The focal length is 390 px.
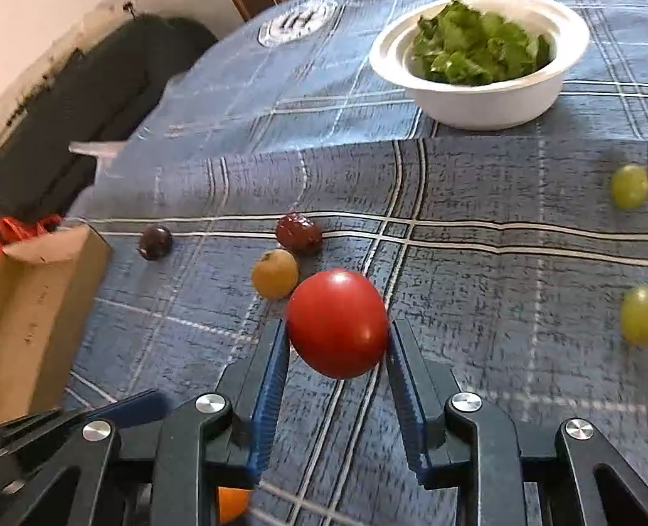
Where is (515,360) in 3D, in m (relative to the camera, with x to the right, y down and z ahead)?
(0.080, 0.042, 0.144)

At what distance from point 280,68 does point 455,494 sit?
0.433 m

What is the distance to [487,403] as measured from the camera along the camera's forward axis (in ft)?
0.253

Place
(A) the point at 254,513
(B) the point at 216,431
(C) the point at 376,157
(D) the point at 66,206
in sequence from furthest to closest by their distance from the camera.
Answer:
(D) the point at 66,206
(C) the point at 376,157
(A) the point at 254,513
(B) the point at 216,431

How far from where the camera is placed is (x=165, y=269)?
27.9cm

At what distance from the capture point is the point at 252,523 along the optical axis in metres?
0.148

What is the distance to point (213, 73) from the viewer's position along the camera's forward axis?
476 millimetres

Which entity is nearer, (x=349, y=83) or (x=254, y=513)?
(x=254, y=513)

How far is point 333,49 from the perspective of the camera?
0.379 meters

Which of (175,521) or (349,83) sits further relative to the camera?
(349,83)

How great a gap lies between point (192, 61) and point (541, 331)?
4.241 feet

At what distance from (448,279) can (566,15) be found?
0.650 ft

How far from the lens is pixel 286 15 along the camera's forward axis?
48.4cm

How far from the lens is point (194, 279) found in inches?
10.13

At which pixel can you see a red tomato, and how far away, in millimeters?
(337,323), 107 millimeters

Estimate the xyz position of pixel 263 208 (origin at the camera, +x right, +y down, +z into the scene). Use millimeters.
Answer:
(-43, -38, 269)

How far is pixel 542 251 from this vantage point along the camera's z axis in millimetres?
165

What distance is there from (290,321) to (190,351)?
5.22 inches
